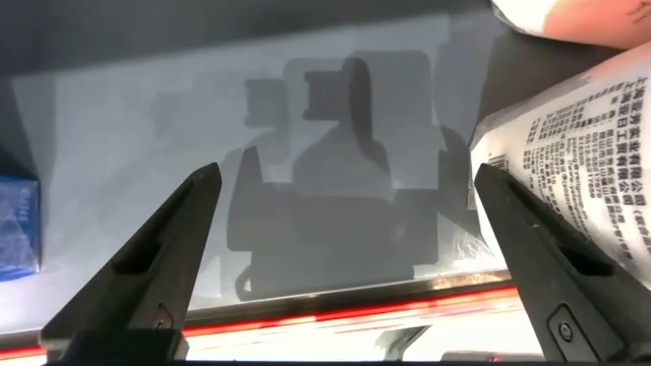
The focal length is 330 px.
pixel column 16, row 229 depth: 15.6cm
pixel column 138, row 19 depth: 18.2cm
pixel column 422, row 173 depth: 16.5cm
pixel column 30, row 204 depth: 16.4cm
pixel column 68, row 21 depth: 18.4cm
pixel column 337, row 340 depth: 16.6cm
